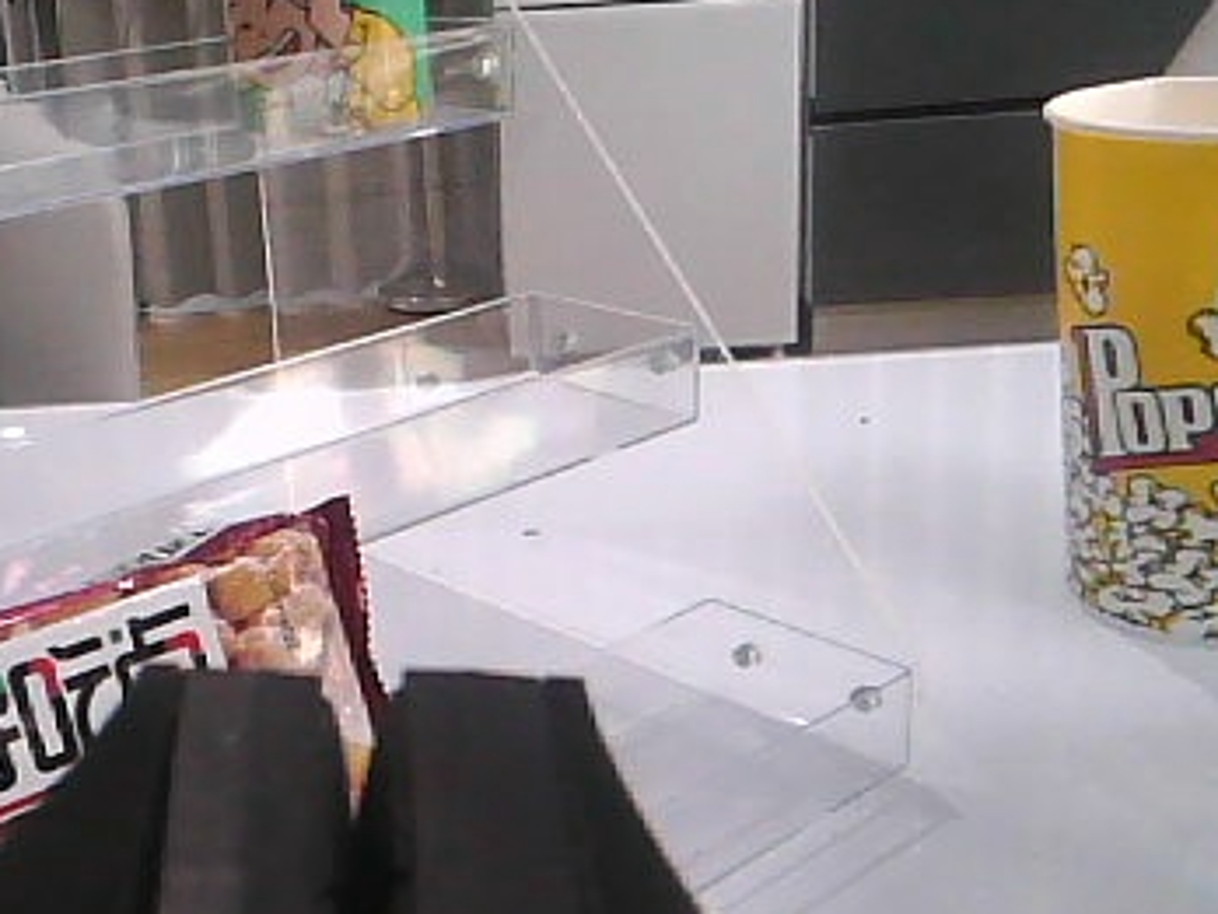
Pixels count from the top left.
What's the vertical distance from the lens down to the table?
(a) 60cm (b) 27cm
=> b
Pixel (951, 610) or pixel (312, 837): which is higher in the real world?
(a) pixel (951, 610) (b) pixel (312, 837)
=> b
